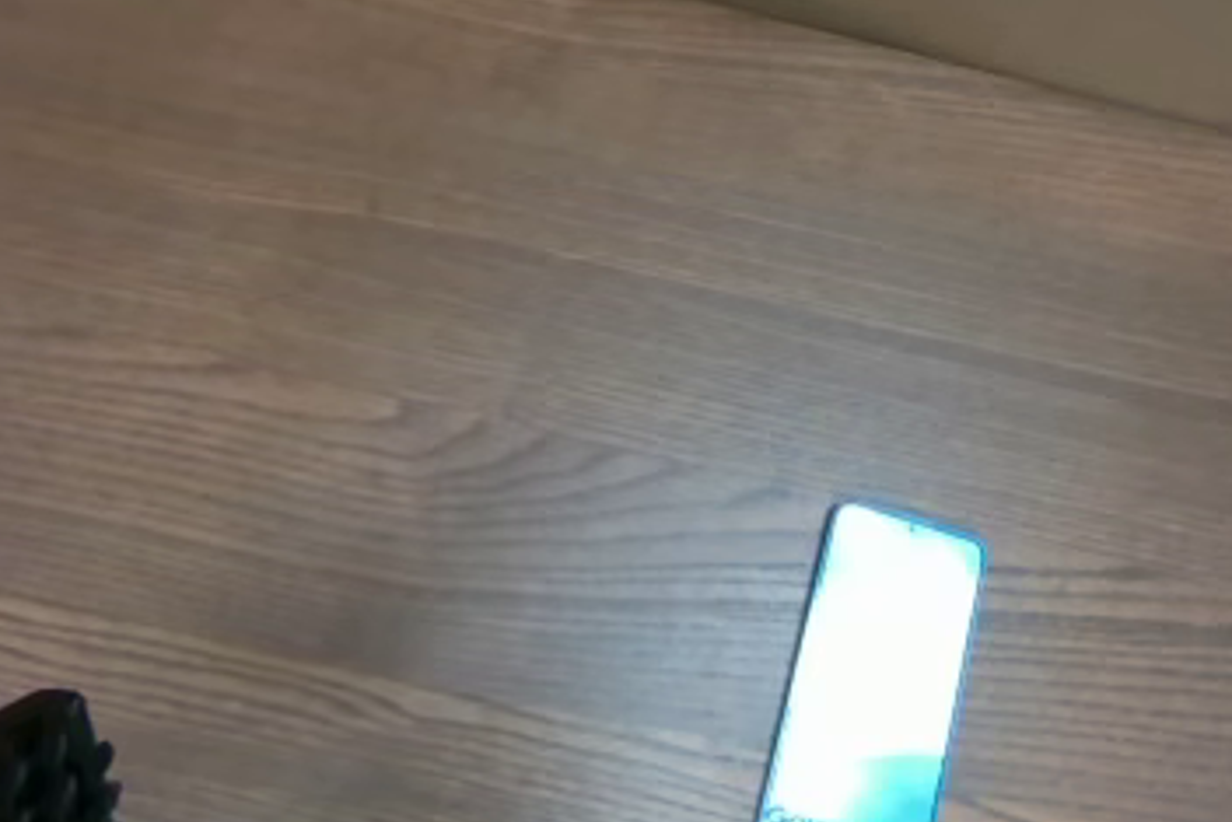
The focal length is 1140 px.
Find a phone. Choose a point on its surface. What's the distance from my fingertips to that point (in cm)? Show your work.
Where the fingertips would meet: pixel (650, 761), depth ≈ 9.5 cm
Phone: pixel (862, 736), depth ≈ 50.3 cm
Ahead = object depth - fingertip depth = 50.3 - 9.5 = 40.8 cm
Right of the fingertips ≈ 9.0 cm
Down from the fingertips ≈ 13.3 cm
Total distance = √(ahead² + right² + down²) = √(40.8² + 9.0² + 13.3²) = 43.8 cm
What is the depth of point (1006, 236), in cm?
59.8
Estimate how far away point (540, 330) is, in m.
0.549
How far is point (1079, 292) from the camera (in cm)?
59.3
